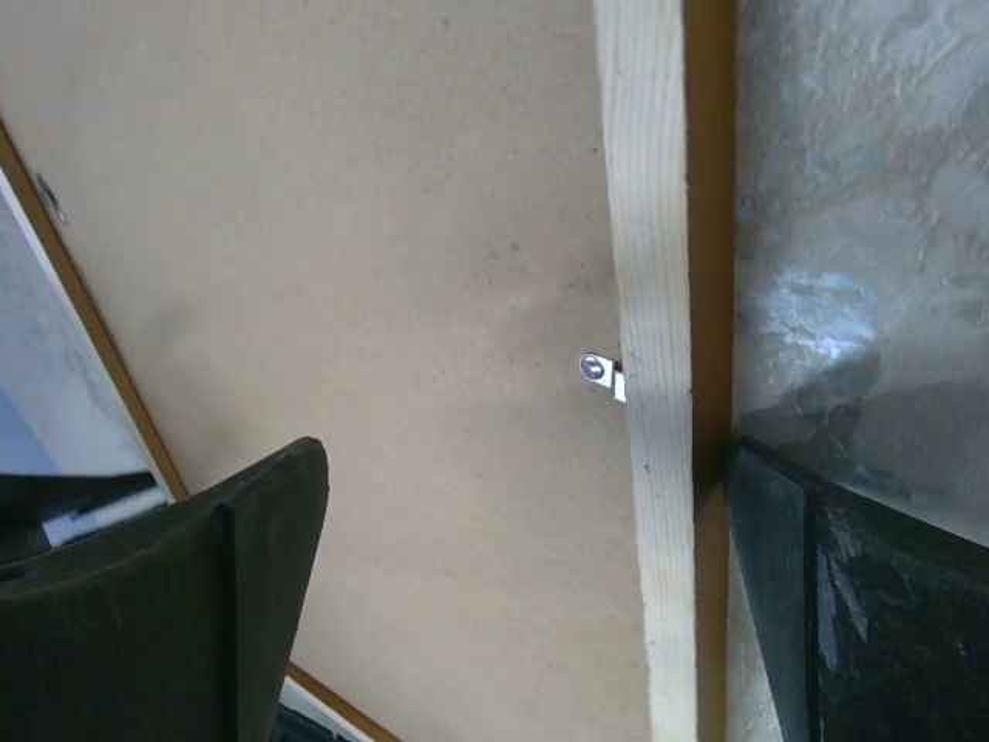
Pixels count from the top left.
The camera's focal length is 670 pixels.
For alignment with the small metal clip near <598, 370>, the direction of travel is right.
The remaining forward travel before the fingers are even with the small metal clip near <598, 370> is 21 mm.
